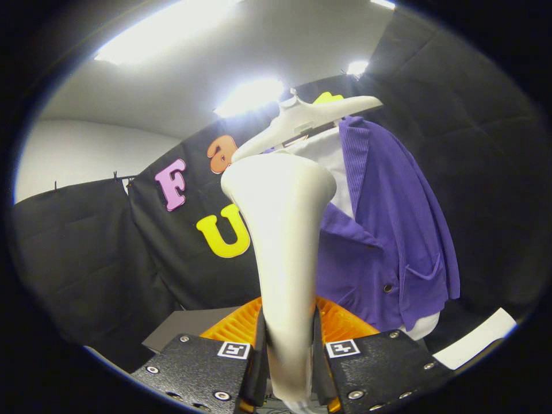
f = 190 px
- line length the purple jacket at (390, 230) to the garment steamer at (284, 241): 25.6 centimetres
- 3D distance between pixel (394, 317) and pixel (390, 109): 106.0 centimetres
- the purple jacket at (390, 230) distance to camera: 27.7 centimetres
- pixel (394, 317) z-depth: 26.1 centimetres
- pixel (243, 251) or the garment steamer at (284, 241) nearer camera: the garment steamer at (284, 241)
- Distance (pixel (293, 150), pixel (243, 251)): 75.3 centimetres
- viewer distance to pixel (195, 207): 99.8 centimetres
